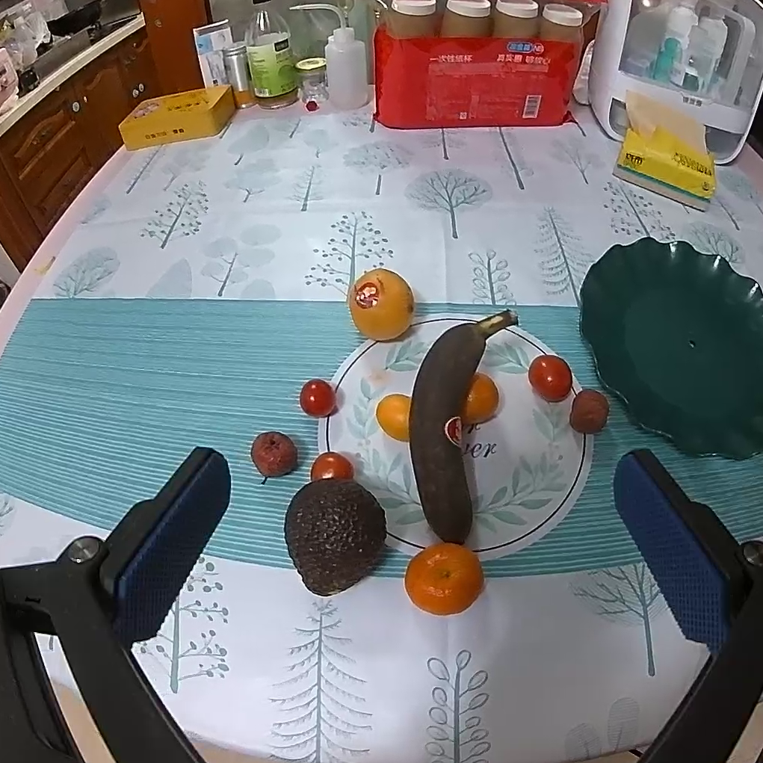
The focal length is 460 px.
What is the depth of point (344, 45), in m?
0.584
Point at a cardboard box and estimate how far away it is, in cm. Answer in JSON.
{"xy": [193, 114], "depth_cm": 59.1}
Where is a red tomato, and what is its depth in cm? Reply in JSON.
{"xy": [550, 374], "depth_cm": 32.9}
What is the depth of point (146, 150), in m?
0.611
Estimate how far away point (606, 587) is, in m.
0.251
